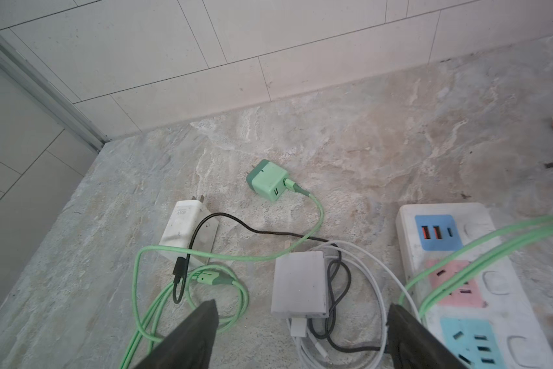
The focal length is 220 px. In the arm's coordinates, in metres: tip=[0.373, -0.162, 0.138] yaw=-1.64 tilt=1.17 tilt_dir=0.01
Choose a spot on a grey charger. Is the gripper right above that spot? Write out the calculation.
Grey charger: at (301, 283)
Where the gripper would land: (325, 348)
Error right in the image ≈ -0.016 m
Error up in the image ≈ 0.043 m
Image right, in the arm's axes = (cos(yaw), sin(yaw)) = (cos(-1.64), sin(-1.64)) = (-0.069, -0.998)
Image up, in the arm's axes = (-sin(yaw), cos(yaw)) = (0.998, -0.069)
Move = error right × image right + error up × image up = -0.016 × (-0.069, -0.998) + 0.043 × (0.998, -0.069) = (0.044, 0.013) m
New position = tip + move = (0.373, -0.162) + (0.044, 0.013) = (0.417, -0.149) m
Length of the move = √(0.044² + 0.013²) = 0.046 m
Lined up (within 0.02 m)? 0.046 ≥ 0.02, so no
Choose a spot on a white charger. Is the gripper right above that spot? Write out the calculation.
White charger: at (187, 231)
Where the gripper would land: (325, 348)
Error right in the image ≈ -0.134 m
Error up in the image ≈ 0.093 m
Image right, in the arm's axes = (cos(yaw), sin(yaw)) = (cos(-1.64), sin(-1.64)) = (-0.069, -0.998)
Image up, in the arm's axes = (-sin(yaw), cos(yaw)) = (0.998, -0.069)
Move = error right × image right + error up × image up = -0.134 × (-0.069, -0.998) + 0.093 × (0.998, -0.069) = (0.102, 0.127) m
New position = tip + move = (0.373, -0.162) + (0.102, 0.127) = (0.475, -0.035) m
Length of the move = √(0.102² + 0.127²) = 0.163 m
Lined up (within 0.02 m)? 0.163 ≥ 0.02, so no
